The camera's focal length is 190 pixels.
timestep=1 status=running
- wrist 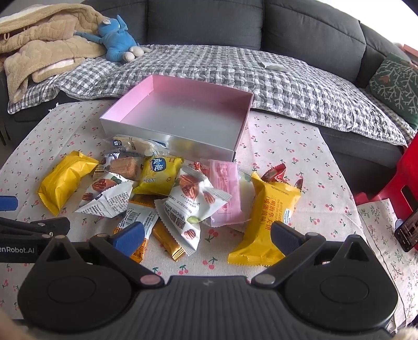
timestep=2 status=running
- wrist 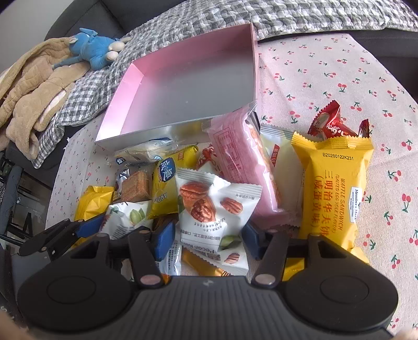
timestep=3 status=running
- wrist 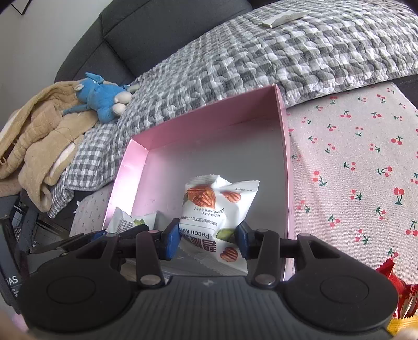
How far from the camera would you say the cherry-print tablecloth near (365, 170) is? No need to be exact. around 147 mm
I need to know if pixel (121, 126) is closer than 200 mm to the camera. no
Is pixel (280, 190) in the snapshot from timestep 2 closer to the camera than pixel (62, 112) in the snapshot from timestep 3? yes
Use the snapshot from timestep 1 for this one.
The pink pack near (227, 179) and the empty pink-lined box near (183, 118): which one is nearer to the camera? the pink pack
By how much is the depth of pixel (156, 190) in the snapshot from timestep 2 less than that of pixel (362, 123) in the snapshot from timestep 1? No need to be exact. 227 mm
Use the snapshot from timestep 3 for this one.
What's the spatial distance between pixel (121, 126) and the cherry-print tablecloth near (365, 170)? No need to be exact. around 477 mm
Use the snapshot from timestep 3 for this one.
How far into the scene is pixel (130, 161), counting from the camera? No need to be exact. around 314 mm
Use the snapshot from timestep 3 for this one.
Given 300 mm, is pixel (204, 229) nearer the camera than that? yes
